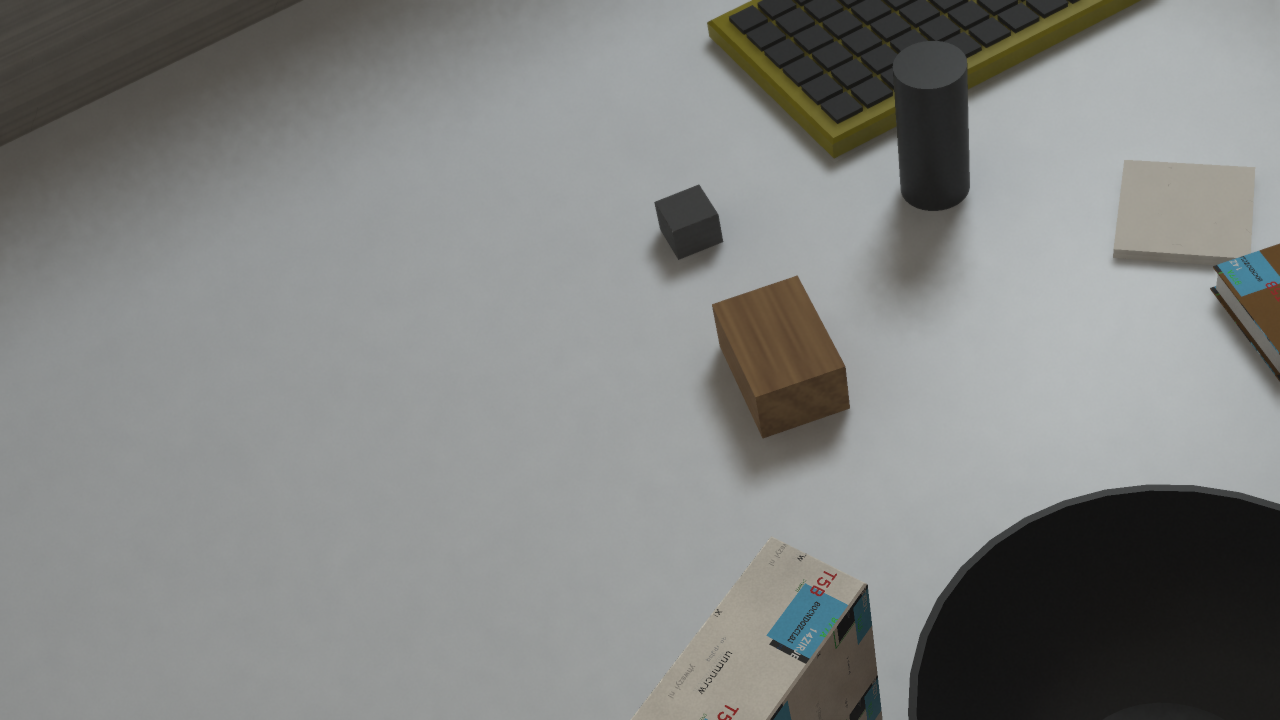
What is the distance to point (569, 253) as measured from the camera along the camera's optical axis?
2.947 feet

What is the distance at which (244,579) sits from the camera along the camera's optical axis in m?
0.79

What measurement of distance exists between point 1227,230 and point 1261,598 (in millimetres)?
227

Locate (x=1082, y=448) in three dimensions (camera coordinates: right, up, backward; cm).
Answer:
(19.6, -3.9, -76.7)

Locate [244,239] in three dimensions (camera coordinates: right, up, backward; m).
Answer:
(-0.216, 0.066, -0.945)

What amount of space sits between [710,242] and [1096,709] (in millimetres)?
317

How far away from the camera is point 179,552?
811 millimetres

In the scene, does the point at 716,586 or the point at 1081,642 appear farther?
the point at 716,586

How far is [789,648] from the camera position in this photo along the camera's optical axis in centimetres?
54.1

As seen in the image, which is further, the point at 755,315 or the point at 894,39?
the point at 894,39

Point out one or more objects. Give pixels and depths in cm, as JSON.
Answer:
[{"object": "tile", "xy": [1184, 212], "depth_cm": 84.0}]

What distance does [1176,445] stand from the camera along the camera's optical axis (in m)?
0.76

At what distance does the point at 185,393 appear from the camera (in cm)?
87.7

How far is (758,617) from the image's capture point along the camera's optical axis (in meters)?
0.55

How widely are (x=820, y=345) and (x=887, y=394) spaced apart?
0.138 ft

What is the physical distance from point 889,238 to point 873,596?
211 millimetres

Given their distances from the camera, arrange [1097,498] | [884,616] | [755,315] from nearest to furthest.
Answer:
[1097,498], [884,616], [755,315]

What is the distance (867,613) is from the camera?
563 mm
